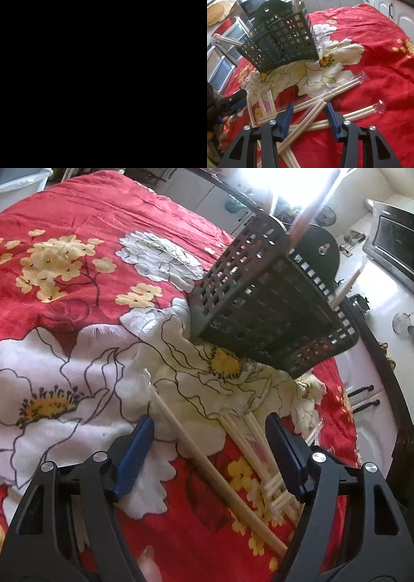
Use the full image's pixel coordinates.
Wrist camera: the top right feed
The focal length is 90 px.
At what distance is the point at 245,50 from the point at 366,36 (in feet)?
0.959

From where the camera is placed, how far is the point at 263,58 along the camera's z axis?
0.607 feet

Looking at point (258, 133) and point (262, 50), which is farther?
point (262, 50)

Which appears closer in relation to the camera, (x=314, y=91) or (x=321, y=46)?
(x=314, y=91)

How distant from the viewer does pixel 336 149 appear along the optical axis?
0.088m

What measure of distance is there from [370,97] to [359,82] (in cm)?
3.0

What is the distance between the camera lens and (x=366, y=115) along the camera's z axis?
0.098 m

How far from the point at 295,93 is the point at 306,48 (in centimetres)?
8.7

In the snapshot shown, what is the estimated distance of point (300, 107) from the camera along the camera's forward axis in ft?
0.435

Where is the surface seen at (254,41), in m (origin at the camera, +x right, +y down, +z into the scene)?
(-0.113, -0.086, 0.140)

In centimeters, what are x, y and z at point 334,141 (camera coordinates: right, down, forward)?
(3.1, 7.4, 9.5)

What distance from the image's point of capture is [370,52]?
0.440 feet

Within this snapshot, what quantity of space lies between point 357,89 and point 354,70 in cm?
3.6

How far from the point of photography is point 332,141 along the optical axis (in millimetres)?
96

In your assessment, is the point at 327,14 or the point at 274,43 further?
the point at 327,14

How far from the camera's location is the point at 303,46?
0.159 meters

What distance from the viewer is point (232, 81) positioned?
1.020 feet

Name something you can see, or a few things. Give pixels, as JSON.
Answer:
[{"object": "metal handle", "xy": [227, 40]}]
